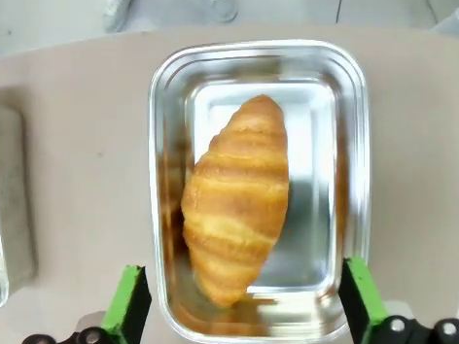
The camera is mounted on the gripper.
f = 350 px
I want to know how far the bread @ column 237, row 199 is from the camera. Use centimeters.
20.6
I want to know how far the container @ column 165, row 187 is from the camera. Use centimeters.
21.5
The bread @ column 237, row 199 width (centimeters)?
6.7
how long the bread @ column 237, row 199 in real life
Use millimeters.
131
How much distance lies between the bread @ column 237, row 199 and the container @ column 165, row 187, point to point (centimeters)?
4.6
